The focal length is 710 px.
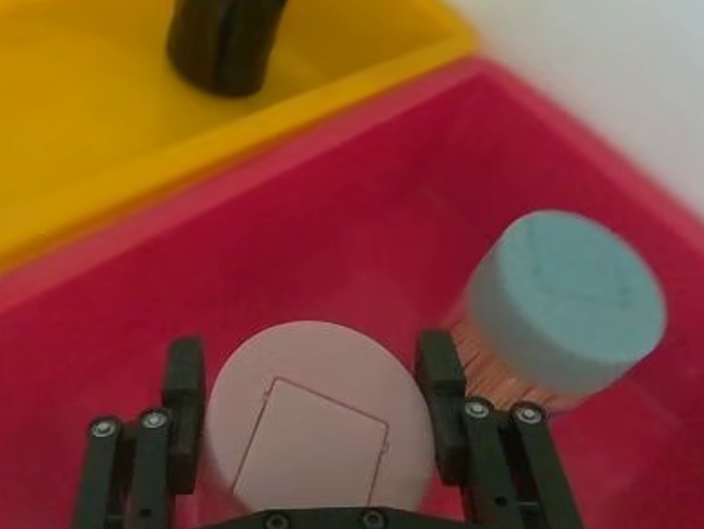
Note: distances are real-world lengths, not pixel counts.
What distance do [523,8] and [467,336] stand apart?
13.9cm

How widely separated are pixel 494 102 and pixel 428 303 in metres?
0.079

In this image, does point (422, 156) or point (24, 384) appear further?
point (422, 156)

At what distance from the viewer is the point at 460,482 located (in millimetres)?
151

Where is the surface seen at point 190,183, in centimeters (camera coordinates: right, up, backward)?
(-4.5, 2.3, -19.4)

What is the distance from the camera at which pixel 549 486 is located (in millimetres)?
139

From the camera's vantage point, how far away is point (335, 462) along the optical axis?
152 mm

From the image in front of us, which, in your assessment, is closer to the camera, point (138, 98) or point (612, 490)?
point (612, 490)

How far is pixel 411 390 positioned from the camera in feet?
0.531

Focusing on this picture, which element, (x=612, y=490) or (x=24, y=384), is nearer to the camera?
(x=24, y=384)

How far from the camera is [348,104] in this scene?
0.765 feet

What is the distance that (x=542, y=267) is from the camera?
0.633 ft

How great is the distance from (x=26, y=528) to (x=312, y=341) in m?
0.100

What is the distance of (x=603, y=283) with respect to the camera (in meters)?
0.196

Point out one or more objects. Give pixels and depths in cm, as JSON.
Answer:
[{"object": "pink tub", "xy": [304, 432], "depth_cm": 15.4}]

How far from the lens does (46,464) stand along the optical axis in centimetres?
20.0

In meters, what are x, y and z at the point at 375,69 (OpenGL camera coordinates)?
(0.008, 0.069, -0.250)

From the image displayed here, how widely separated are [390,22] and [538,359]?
165 millimetres
